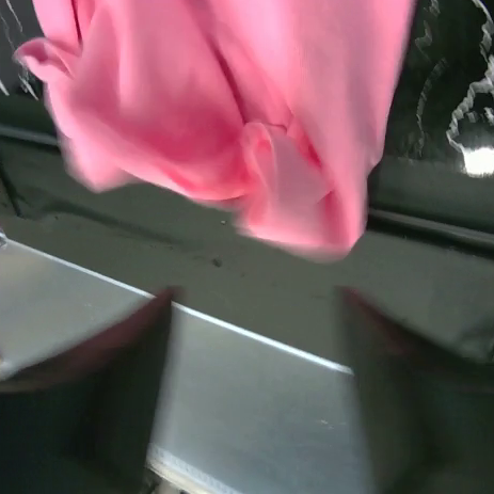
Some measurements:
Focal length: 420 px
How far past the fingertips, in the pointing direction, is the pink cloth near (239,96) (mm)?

111 millimetres

